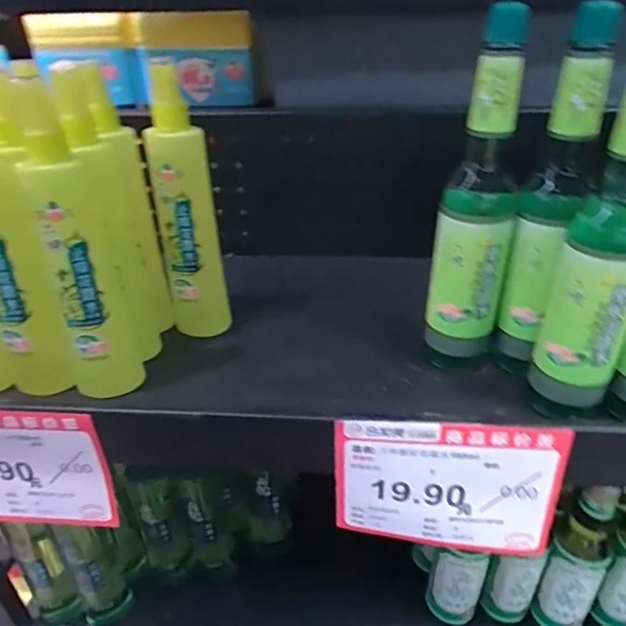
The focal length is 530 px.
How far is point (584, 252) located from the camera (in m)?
0.309

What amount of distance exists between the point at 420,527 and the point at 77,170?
0.320 metres

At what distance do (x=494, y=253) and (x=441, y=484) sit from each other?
0.514ft

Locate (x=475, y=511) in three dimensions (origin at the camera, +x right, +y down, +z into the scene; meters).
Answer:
(0.108, 0.131, 0.349)

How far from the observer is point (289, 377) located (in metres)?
0.403

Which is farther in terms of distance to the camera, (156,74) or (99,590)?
(99,590)

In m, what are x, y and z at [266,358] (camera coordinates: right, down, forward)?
(-0.037, 0.037, 0.426)

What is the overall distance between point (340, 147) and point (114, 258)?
260 millimetres

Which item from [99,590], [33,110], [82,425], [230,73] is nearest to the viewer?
[33,110]

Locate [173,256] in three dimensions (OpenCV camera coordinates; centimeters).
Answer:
(-11.0, -4.5, 41.7)

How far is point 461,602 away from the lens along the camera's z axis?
493 mm

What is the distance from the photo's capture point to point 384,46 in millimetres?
591

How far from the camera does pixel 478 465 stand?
1.095ft

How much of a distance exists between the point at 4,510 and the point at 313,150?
1.341ft

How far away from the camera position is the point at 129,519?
1.827 feet

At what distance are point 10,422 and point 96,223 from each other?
145 mm

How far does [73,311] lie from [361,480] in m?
0.223

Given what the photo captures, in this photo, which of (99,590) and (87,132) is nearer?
(87,132)

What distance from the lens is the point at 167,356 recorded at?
17.09 inches

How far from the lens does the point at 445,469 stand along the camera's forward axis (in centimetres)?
33.8

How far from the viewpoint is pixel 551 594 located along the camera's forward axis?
1.574ft

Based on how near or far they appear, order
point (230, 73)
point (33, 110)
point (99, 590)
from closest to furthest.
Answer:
point (33, 110)
point (99, 590)
point (230, 73)

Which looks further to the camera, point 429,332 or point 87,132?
point 429,332
